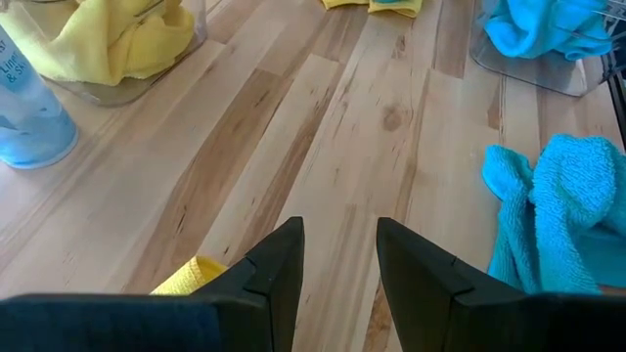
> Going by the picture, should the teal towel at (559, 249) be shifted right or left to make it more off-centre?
right
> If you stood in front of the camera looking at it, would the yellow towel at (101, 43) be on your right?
yes
